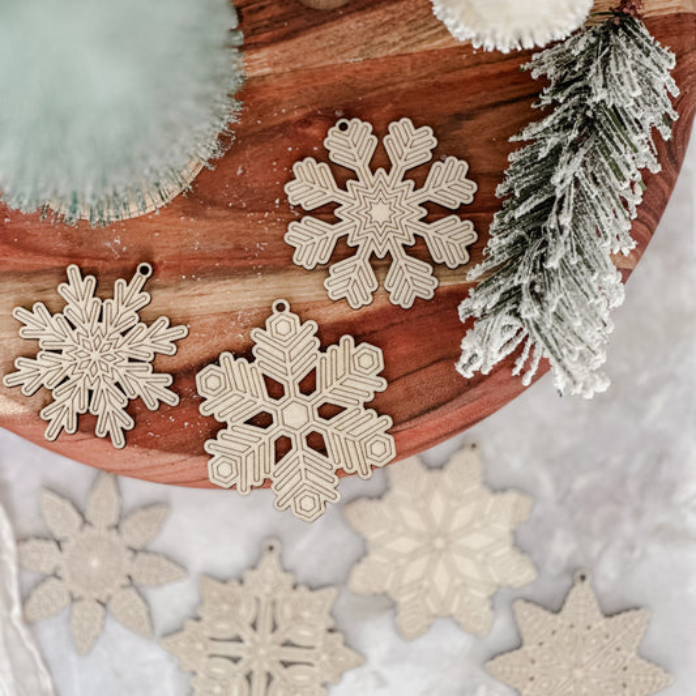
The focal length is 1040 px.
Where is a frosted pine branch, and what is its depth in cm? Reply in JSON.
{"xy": [569, 206], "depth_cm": 36.4}
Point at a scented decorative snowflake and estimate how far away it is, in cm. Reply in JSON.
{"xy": [295, 413], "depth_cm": 41.6}
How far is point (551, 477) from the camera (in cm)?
53.5
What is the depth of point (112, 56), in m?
0.344
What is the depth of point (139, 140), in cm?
35.6
